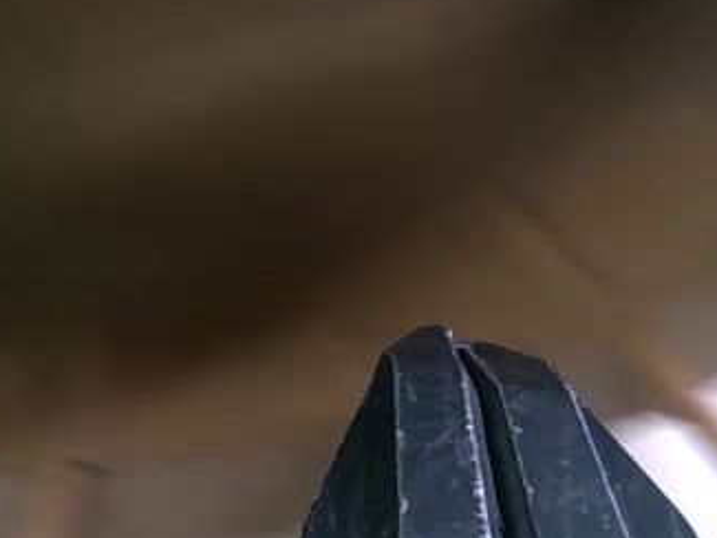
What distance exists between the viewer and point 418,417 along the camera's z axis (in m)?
0.072

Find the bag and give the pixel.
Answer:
(245,69)

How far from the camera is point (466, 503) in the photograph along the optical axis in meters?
0.065

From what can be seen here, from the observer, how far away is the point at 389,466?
6.8 cm

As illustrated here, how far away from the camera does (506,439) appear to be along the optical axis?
0.070 metres

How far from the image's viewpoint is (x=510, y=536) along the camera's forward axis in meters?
0.064
